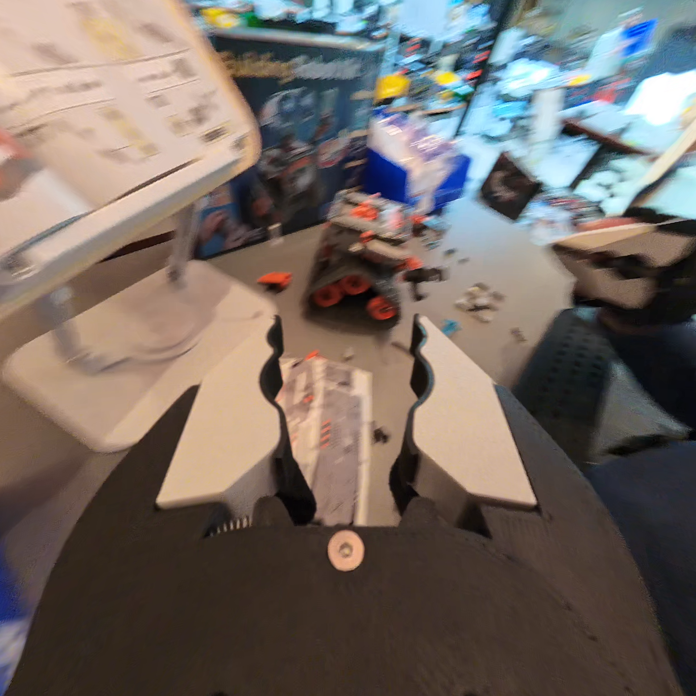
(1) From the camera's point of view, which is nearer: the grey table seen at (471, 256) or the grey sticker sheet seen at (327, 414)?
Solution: grey sticker sheet
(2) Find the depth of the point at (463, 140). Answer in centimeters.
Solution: 459.3
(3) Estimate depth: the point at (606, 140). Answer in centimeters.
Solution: 199.0
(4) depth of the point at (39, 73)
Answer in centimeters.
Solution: 16.3
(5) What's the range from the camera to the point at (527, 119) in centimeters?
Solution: 499.8
